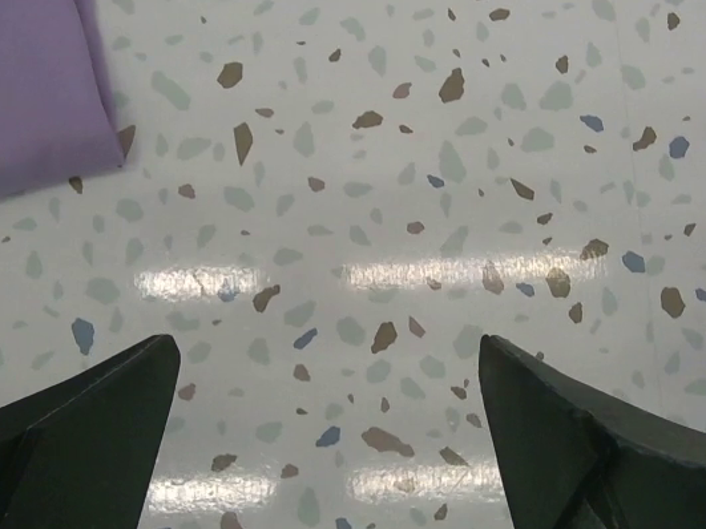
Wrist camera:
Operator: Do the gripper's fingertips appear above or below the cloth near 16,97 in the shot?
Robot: In the shot, the gripper's fingertips are below the cloth near 16,97.
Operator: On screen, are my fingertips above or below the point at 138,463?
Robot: In the picture, the fingertips are above the point at 138,463.
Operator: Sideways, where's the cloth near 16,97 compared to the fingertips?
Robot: 20.0 centimeters left, more or less.
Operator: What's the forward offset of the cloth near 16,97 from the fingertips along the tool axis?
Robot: Close to 20.9 centimeters.
